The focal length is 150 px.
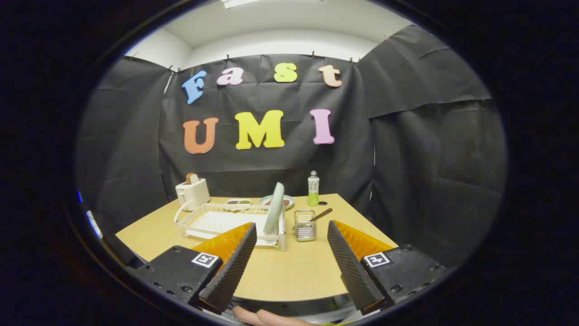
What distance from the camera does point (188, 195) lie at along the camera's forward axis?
0.613 m

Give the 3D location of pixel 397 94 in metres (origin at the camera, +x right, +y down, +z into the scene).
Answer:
(0.716, -0.576, 0.678)

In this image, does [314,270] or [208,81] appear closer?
[314,270]

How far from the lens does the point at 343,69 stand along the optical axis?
101.2cm

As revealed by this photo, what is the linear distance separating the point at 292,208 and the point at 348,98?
3.502 feet

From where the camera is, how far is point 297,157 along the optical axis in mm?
1043

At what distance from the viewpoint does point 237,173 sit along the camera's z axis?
39.53 inches

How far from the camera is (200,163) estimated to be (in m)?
0.951

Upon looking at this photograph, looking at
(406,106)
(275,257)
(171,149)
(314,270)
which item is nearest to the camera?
(314,270)

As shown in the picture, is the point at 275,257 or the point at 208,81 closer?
the point at 275,257

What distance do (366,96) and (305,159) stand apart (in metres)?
0.861

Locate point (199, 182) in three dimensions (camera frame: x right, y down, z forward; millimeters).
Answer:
(-562, 103, 732)

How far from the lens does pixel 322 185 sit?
1.080m

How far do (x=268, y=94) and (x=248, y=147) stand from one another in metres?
0.502

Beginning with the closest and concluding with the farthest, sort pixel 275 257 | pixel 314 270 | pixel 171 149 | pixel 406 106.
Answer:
pixel 314 270, pixel 275 257, pixel 406 106, pixel 171 149

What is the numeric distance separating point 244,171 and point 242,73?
37.74 inches

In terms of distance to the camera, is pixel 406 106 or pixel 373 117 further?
pixel 373 117

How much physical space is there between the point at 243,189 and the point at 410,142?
3.956ft

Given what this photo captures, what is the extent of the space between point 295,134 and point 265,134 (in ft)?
0.715

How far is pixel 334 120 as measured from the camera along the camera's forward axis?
1.033 meters

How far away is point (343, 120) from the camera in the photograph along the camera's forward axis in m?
1.058

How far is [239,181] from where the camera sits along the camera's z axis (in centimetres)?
101.1

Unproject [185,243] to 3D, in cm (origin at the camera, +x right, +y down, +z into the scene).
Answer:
(-38.9, 31.4, 33.4)
